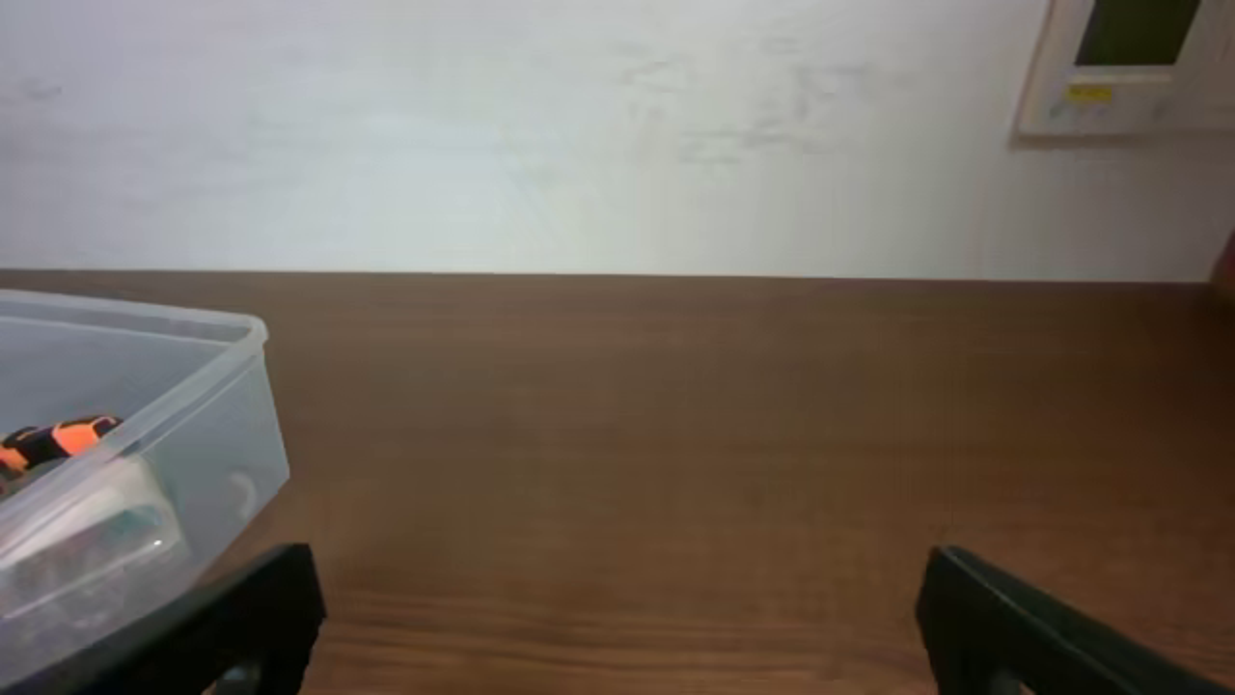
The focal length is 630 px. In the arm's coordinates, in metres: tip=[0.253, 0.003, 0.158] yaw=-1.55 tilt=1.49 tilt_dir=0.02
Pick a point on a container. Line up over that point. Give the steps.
Container: pixel (122, 518)
Going straight down, the gripper lands: below the image
Error right in the image ≈ -0.202 m
Error up in the image ≈ 0.121 m
Image right, in the arm's axes = (cos(yaw), sin(yaw)) = (cos(-1.55), sin(-1.55)) = (0.021, -1.000)
Image up, in the arm's axes = (-sin(yaw), cos(yaw)) = (1.000, 0.021)
Move = error right * image right + error up * image up = -0.202 * (0.021, -1.000) + 0.121 * (1.000, 0.021) = (0.117, 0.205) m
Target = tip + move = (0.253, 0.003) + (0.117, 0.205) = (0.370, 0.208) m
Length of the move = sqrt(0.117^2 + 0.205^2) = 0.236 m
Lined up to begin with (within 0.02 m)? 0.236 >= 0.02, so no
